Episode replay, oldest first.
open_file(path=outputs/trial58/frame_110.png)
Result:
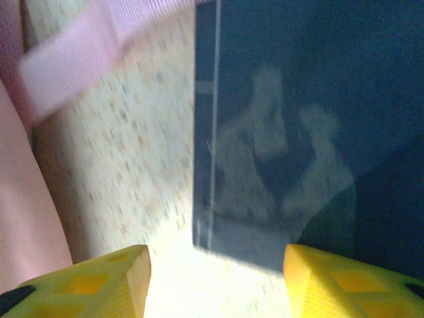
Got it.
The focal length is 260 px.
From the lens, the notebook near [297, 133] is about 8.3 centimeters away.
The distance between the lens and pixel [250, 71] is 8.6 centimeters.
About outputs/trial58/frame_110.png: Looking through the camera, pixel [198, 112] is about 9.9 centimeters away.
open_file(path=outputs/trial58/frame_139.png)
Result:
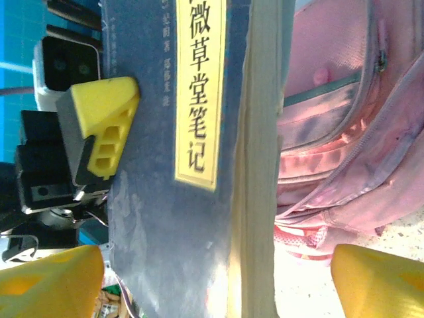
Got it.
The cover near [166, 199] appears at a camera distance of 12.1 centimeters.
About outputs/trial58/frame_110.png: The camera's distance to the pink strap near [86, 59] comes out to 12.6 centimeters.
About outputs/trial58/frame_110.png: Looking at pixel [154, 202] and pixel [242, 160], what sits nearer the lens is pixel [242, 160].
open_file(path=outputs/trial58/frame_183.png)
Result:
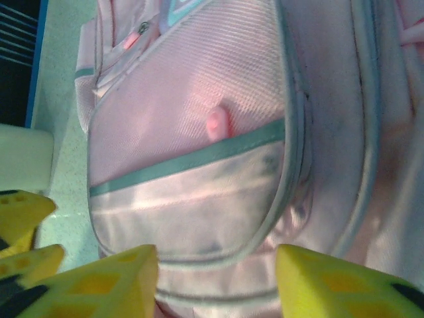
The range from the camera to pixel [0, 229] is 25.2 centimeters.
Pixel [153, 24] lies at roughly 23.8 centimeters from the camera.
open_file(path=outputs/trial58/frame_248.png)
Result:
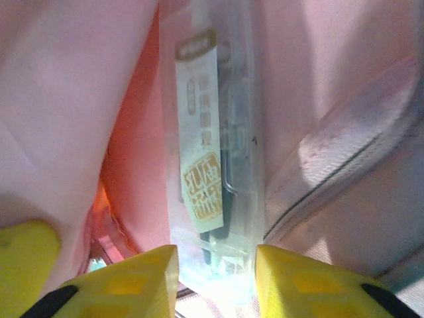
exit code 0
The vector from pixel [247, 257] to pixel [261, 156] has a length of 4.0 centimeters.
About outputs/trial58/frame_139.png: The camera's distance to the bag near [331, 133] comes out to 21.0 centimeters.
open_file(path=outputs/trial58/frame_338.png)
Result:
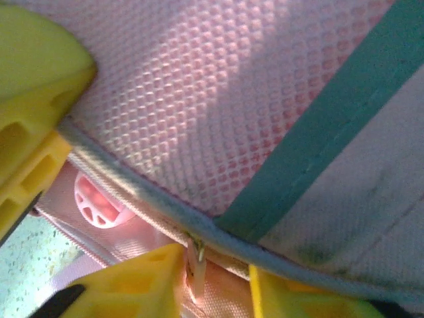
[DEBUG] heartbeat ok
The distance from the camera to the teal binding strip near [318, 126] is 5.7 centimeters.
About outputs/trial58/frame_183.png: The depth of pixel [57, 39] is 53.9 centimeters.
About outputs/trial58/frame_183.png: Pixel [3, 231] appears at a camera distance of 25.4 centimeters.
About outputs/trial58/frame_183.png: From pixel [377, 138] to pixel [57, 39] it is 63.0 centimeters.
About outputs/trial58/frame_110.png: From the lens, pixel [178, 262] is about 13.1 centimeters away.
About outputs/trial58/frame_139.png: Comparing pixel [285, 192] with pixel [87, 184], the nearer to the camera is pixel [87, 184].
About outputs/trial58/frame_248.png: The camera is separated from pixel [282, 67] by 9.2 centimeters.
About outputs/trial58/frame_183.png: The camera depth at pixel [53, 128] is 51.6 centimeters.
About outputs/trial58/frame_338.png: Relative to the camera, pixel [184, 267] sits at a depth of 8.8 centimeters.
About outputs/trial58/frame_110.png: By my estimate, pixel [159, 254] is 13.6 centimeters from the camera.
